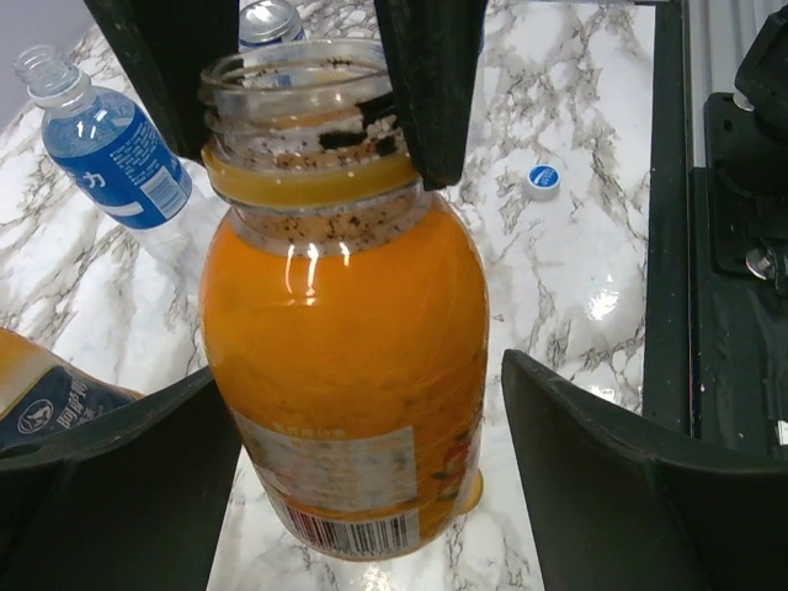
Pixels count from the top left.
(1) Looking down from my wrist, is the white cap at (543, 184) off to my left?
Solution: No
(2) Would the hand remain short of the blue label at (136, 179) following a 0.35 m forward move along its axis?
Solution: No
(3) How far must the jaws travel forward to reach the level of the white cap at (543, 184) in m? Round it.
Solution: Roughly 0.26 m.
(4) By how much, and which way, is the blue label at (136, 179) off to the side of the gripper in m? Round it.
Solution: Best guess: 0.16 m left.
